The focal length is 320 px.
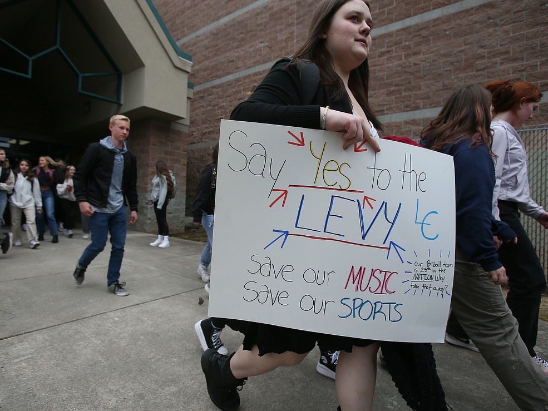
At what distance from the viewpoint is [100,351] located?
2.35 m

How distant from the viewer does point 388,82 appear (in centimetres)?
678

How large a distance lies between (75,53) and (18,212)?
217 inches

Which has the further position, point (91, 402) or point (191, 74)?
point (191, 74)

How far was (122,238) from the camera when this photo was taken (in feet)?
12.3

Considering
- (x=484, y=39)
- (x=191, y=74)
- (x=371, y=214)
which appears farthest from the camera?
(x=191, y=74)

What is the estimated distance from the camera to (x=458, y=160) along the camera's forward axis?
164 centimetres

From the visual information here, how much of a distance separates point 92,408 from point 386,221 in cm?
186

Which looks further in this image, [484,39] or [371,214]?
[484,39]

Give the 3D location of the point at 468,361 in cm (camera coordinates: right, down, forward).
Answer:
(151, 122, 254)

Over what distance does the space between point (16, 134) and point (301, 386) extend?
1354 centimetres

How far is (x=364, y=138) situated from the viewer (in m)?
1.18

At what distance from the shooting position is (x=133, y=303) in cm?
338

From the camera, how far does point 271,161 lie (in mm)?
1182

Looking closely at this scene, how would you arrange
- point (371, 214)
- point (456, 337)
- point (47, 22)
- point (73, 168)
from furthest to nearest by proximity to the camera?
point (47, 22)
point (73, 168)
point (456, 337)
point (371, 214)

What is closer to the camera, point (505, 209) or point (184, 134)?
point (505, 209)

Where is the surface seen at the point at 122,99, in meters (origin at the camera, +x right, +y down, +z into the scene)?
(-4.08, -2.84, 8.56)

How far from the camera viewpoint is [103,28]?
25.6ft

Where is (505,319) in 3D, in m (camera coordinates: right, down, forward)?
(1.13, 0.56, 1.60)

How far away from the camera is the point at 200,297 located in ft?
11.2

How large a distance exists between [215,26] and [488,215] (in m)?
11.0

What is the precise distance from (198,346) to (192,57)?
11229 mm

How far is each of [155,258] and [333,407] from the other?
4.45m
